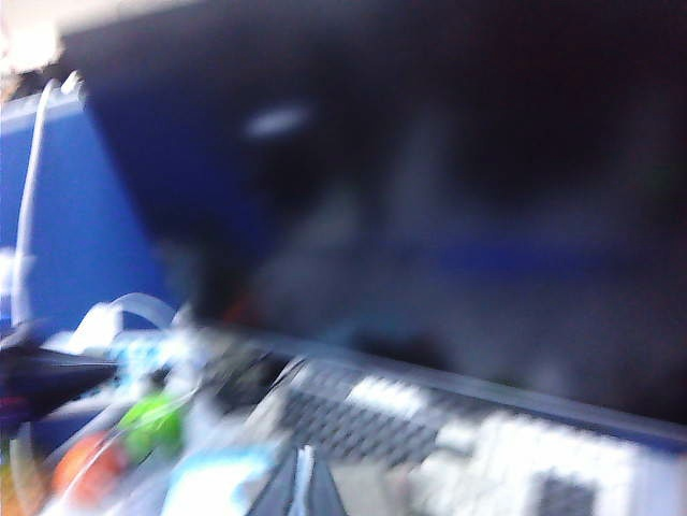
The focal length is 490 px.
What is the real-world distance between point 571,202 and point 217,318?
0.415 metres

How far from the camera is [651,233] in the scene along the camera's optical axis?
282 mm

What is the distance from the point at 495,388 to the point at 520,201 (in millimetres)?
179

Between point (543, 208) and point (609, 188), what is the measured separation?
3.8 centimetres

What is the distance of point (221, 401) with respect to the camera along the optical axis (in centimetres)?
70.6

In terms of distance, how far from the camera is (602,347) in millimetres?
339

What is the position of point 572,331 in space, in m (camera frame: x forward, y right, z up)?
(0.343, 0.156, -0.053)

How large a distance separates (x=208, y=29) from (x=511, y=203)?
242 mm

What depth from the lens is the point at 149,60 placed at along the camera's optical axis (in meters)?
0.392

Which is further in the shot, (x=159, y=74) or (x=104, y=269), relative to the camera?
(x=104, y=269)

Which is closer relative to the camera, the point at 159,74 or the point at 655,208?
the point at 655,208

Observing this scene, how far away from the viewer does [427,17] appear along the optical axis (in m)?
0.276

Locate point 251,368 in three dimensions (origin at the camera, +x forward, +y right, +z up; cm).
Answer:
(68.5, -13.7, -15.7)

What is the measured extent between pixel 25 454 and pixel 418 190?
60.1 cm

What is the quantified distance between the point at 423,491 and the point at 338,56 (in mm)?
426

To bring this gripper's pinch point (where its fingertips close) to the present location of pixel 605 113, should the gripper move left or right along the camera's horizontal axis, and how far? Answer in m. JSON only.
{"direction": "right", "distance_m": 0.144}

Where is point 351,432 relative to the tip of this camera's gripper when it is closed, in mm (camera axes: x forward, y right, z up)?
(487, 11, -172)

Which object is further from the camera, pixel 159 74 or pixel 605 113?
pixel 159 74

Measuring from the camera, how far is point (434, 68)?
288mm

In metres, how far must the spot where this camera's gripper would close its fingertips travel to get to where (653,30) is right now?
0.249

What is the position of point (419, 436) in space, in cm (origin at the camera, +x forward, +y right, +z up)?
(55.6, 7.9, -20.5)

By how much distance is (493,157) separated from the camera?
0.300 meters

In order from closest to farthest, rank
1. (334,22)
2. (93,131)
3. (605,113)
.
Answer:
(605,113), (334,22), (93,131)

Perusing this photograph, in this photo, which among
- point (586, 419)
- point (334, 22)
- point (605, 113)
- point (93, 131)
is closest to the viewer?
point (605, 113)

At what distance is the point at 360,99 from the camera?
322 mm

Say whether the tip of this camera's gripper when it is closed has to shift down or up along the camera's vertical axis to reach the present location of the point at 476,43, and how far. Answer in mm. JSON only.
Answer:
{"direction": "up", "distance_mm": 154}

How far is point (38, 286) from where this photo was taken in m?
0.666
